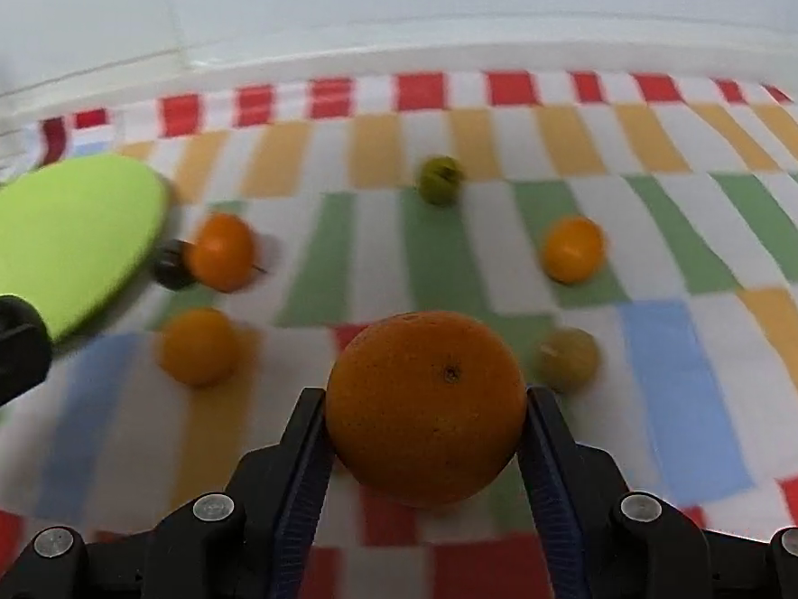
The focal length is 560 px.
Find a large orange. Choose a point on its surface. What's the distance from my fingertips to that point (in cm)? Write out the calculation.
Where the fingertips would meet: at (430, 406), depth ≈ 12.9 cm
Large orange: at (427, 409), depth ≈ 9.7 cm
Forward = object depth - fingertip depth = 9.7 - 12.9 = -3.2 cm
Right of the fingertips ≈ -0.1 cm
Down from the fingertips ≈ -0.9 cm
Straight-line distance = √(forward² + right² + down²) = √((-3.2)² + (-0.1)² + (-0.9)²) = 3.3 cm
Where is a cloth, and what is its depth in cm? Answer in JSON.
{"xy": [734, 265], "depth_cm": 28.1}
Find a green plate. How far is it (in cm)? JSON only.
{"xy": [48, 247], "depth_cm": 31.6}
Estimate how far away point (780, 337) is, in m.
0.24
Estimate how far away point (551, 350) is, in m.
0.22
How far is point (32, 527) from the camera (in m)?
0.17
